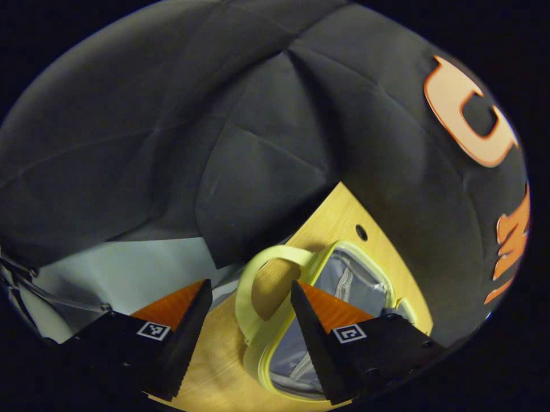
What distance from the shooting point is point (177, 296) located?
9.5 centimetres

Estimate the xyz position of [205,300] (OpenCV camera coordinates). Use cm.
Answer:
(-4.8, 7.7, 10.8)

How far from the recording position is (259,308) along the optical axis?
6.83 inches

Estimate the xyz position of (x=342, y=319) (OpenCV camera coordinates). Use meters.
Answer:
(0.040, 0.071, 0.079)

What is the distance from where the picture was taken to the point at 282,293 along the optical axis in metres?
0.20

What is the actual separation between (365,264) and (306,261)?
138 millimetres

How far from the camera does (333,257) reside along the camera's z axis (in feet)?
0.91

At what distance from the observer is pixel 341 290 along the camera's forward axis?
25.4 centimetres

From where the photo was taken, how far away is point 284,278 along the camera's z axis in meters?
0.21

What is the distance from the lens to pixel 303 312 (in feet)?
0.33

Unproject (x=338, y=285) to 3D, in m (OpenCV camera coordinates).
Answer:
(0.105, 0.143, 0.257)

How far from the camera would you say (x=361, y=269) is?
0.29 m

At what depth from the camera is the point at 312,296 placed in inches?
4.42
